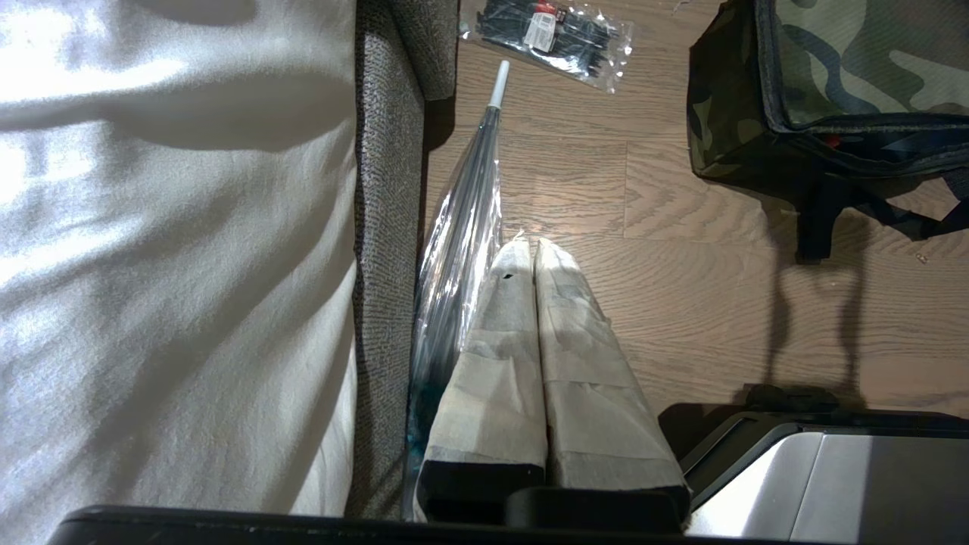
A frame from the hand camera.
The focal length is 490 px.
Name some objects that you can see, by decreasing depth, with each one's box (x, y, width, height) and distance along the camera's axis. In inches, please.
clear plastic packet: [460, 0, 174, 94], 25.8 in
clear plastic umbrella: [402, 61, 107, 459], 24.7 in
camouflage bag: [687, 0, 282, 260], 18.6 in
gray fabric sofa: [346, 0, 111, 519], 16.2 in
white blanket: [0, 0, 356, 545], 5.8 in

